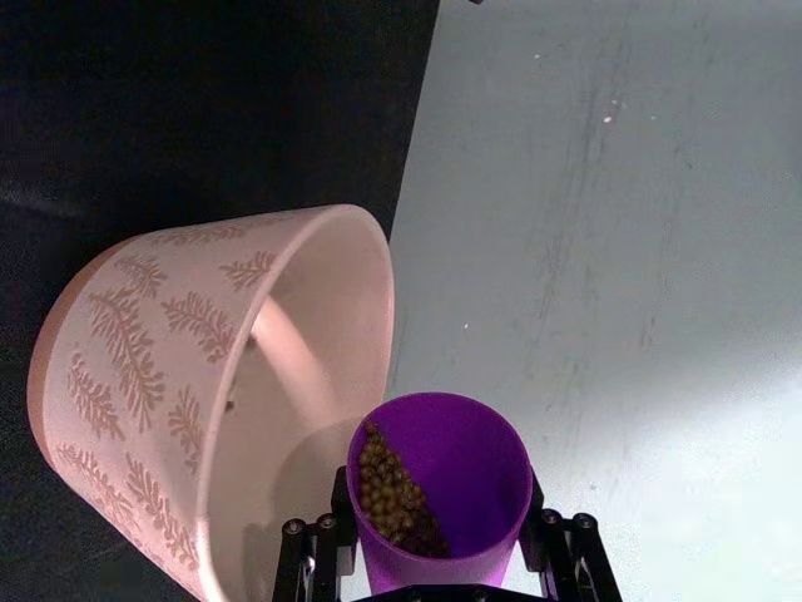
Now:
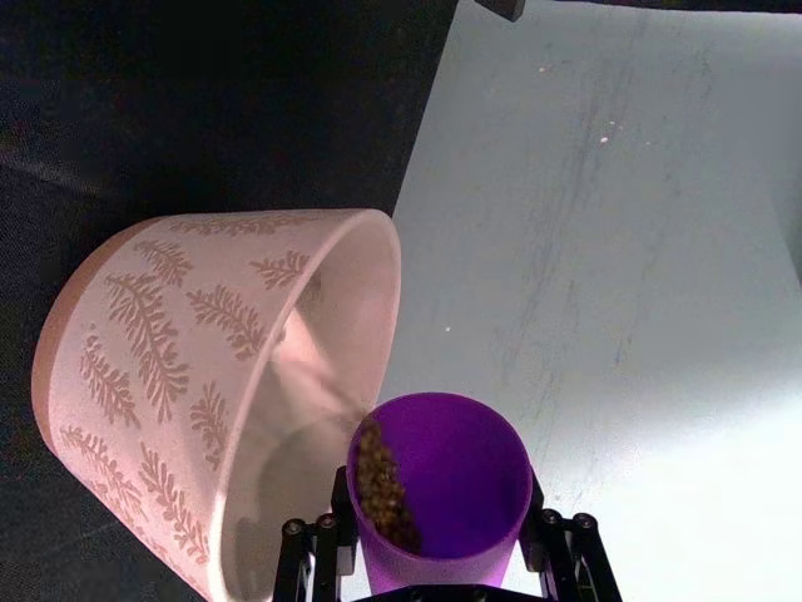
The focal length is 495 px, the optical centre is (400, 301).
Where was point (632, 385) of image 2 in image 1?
[659, 367]
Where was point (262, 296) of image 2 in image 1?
[231, 298]
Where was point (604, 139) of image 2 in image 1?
[607, 119]
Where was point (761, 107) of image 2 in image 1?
[769, 68]
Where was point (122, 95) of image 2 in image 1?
[91, 117]
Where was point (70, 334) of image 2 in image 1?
[57, 354]
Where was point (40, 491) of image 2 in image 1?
[49, 511]
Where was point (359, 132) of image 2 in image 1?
[348, 135]
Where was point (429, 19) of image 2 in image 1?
[411, 16]
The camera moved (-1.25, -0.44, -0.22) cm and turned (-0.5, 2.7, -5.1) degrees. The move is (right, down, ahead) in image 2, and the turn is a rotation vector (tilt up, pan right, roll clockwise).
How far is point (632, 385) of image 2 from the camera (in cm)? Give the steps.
Same point in image 1: (659, 367)
Lens distortion: small
With the camera's turn undone = (659, 367) rotated by (0.5, -2.7, 5.1) degrees = (623, 382)
Parallax in x = 623 − 632 = -9 px, too small to triangulate
Depth by eye ≈ 66.0 cm
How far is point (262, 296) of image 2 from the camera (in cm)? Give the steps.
Same point in image 1: (231, 298)
Lens distortion: small
With the camera's turn undone = (231, 298) rotated by (0.5, -2.7, 5.1) degrees = (206, 277)
Parallax in x = 206 − 262 = -56 px
Pixels from centre = 206 − 400 = -194 px
Depth = (focal length × move right − pixels from centre × move ahead) ÷ parallax = (495 × (-1.25) − (-194) × (-0.22)) ÷ (-56) = (-618.75 − 42.68) ÷ (-56) = -661.43 ÷ (-56) = 11.8 cm
